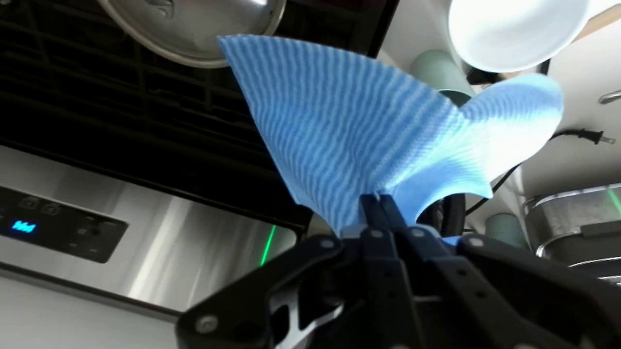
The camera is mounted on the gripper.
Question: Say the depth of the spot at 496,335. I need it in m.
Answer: The camera is 0.073m from the spot at 496,335.

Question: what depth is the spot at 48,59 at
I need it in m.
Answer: Estimated at 0.525m.

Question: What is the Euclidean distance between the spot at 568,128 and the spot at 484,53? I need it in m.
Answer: Approximately 0.207m.

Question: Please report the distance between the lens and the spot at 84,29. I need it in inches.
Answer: It's 18.9in away.

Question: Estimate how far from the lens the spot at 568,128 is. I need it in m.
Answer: Its depth is about 0.486m.

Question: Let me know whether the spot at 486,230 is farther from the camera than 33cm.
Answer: yep

